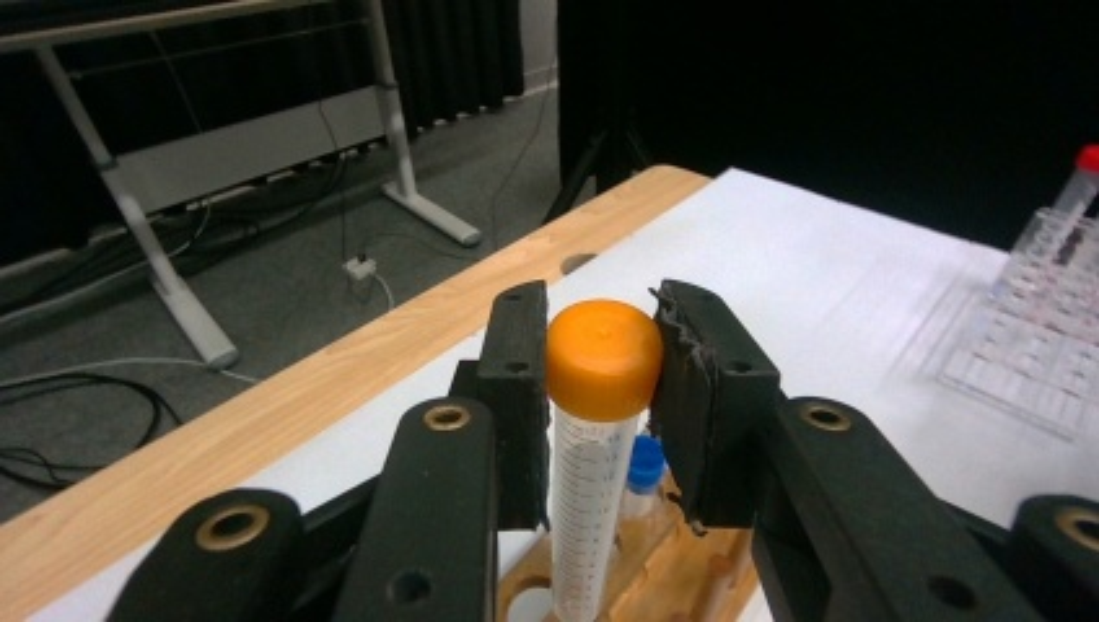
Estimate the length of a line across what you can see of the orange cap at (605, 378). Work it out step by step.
Physical size ≈ 2.0 cm
Endpoints: (605, 301), (605, 421)
Size in pixels = 421 − 301 = 120 px
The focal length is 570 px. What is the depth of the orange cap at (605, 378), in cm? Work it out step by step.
Distance = focal length × physical size / size in pixels = 570 × 2.0 / 120 = 9.5 cm
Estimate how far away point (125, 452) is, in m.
1.133
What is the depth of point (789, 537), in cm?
6.8
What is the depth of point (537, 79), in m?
2.789
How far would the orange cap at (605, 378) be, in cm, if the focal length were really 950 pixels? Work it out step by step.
Distance = focal length × physical size / size in pixels = 950 × 2.0 / 120 = 15.8 cm
